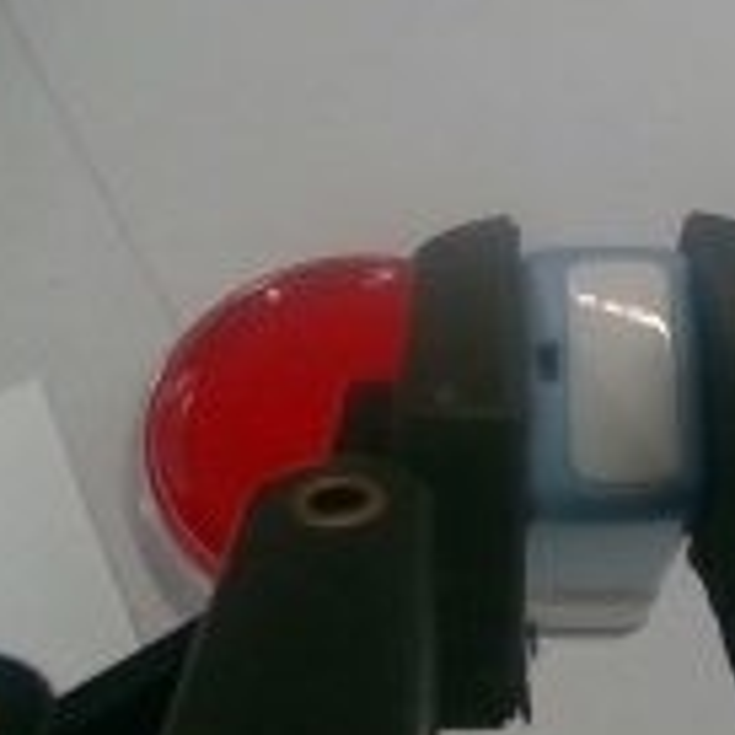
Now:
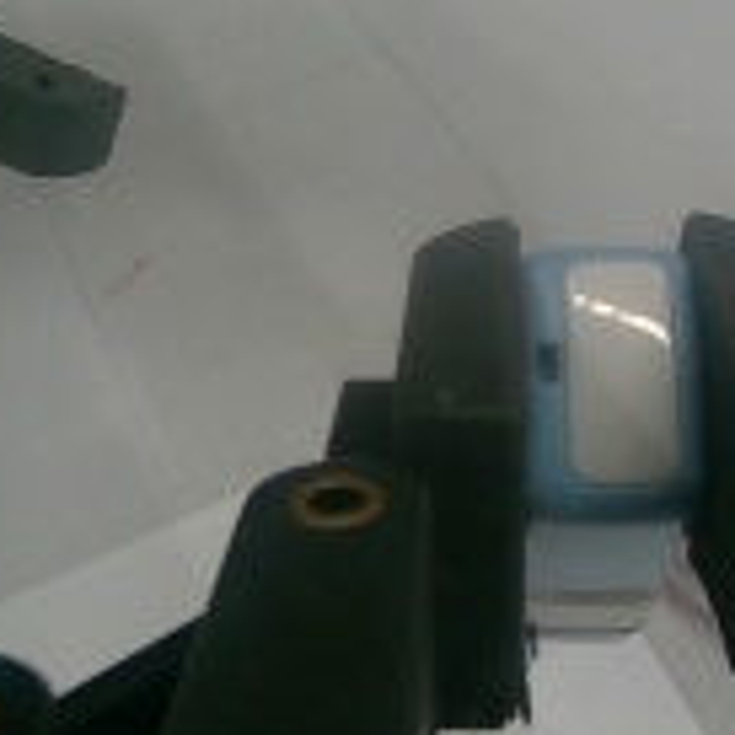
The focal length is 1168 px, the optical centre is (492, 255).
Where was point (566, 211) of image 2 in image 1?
[163, 209]
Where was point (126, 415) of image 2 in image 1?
out of view
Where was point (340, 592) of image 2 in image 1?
on the gripper
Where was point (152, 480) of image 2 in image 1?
out of view
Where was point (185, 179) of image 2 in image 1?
out of view
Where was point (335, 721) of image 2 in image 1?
on the gripper
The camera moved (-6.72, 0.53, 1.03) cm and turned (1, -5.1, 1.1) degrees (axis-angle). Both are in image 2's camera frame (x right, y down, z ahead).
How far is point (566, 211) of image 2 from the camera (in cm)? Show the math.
Match in image 1: (163, 209)
Lens distortion: small
With the camera's turn undone = (163, 209) rotated by (-1, 5.1, -1.1) degrees = (272, 235)
Shift in x = 272 − 566 = -294 px
Pixels from centre = 272 − 492 = -220 px
Depth = (focal length × move right − pixels from centre × move ahead) / shift = (1168 × (-6.72) − (-220) × 1.03) / (-294) = (-7848.96 − (-226.6)) / (-294) = -7622.36 / (-294) = 25.9 cm
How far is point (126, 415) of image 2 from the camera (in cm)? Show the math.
Match in image 1: out of view, so can't triangulate
Depth by eye ≈ 23.0 cm
